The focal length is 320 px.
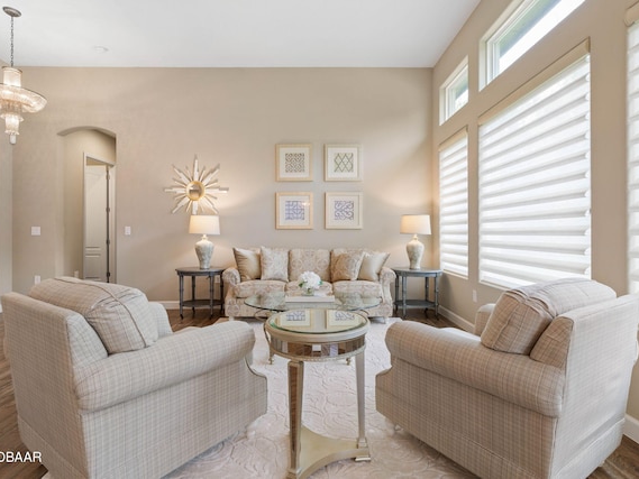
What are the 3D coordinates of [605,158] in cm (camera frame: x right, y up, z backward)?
(165, 47, -193)

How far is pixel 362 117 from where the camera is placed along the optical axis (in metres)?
4.58

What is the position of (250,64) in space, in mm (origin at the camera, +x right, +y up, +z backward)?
(-947, 2410, -4442)

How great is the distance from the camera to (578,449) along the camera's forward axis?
4.19ft

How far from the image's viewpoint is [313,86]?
455cm

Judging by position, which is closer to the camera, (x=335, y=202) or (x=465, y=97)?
(x=465, y=97)

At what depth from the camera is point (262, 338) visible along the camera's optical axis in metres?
3.32

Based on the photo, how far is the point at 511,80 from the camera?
2797 millimetres

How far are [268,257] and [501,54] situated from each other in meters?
3.25

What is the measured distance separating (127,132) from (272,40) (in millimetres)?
2386

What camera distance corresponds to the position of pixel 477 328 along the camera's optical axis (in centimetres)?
199

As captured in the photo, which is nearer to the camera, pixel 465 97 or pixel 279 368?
pixel 279 368

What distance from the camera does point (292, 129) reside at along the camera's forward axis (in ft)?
15.0

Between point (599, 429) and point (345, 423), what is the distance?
1.14m

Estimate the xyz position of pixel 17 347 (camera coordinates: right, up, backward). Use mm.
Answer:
(-1274, -454, -1331)

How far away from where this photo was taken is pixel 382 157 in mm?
4599

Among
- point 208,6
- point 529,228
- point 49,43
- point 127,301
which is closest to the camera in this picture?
point 127,301

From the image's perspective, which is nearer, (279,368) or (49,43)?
(279,368)

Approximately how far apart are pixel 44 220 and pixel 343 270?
4219 mm

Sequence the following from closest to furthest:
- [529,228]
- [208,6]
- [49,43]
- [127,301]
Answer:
[127,301] → [529,228] → [208,6] → [49,43]

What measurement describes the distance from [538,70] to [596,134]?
0.81 metres

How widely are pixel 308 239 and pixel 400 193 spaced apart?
145 centimetres

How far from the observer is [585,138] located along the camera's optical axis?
207 centimetres
